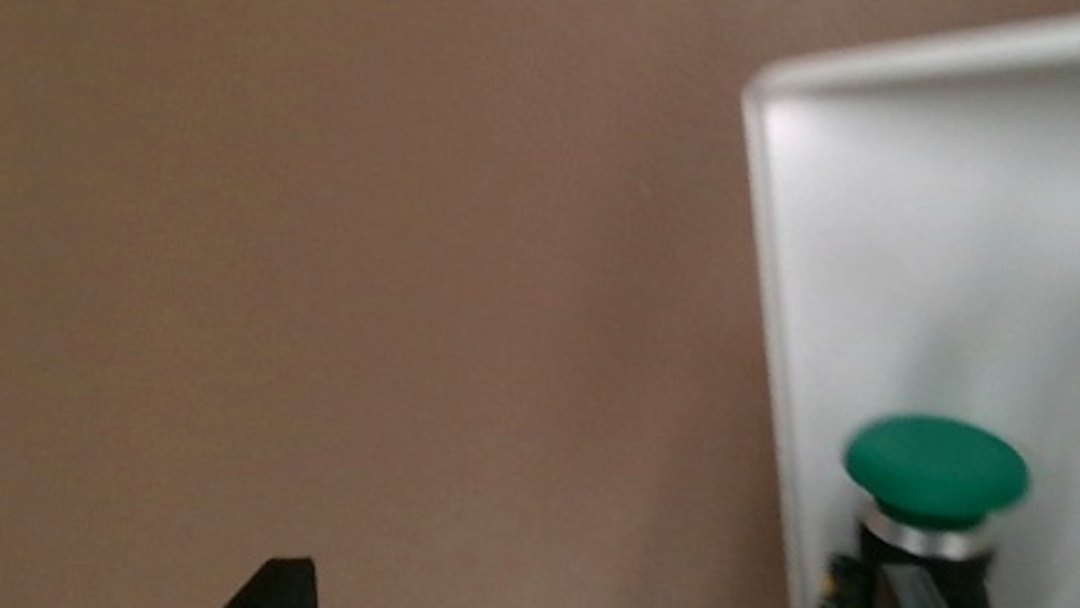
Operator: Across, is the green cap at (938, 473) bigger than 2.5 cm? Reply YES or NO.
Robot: YES
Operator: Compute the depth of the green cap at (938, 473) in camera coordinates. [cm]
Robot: 20.0
